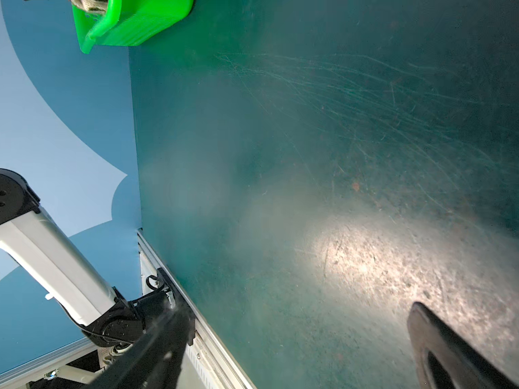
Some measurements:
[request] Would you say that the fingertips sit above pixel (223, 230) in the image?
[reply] No.
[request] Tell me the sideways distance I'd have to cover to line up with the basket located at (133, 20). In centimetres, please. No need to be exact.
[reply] Left: 21cm.
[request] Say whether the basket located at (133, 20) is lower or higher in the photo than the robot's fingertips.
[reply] Higher.
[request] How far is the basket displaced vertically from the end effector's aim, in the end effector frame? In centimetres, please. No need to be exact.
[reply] Up: 15cm.
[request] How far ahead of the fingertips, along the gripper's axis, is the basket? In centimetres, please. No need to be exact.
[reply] 30cm.
